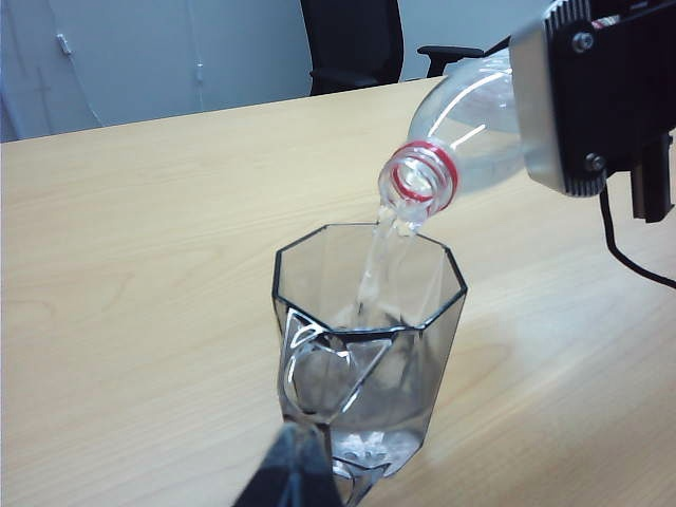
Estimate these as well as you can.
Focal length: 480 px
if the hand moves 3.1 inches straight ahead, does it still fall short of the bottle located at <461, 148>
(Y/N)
Y
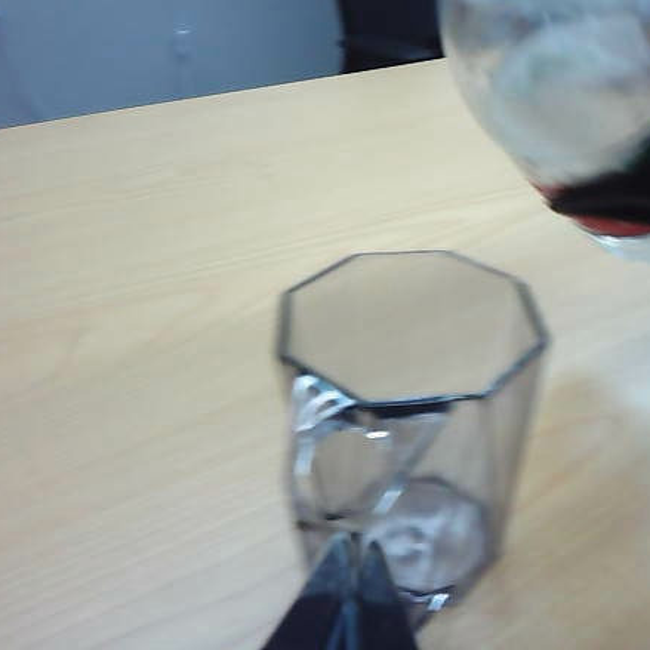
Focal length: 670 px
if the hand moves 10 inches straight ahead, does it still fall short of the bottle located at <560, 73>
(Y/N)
N
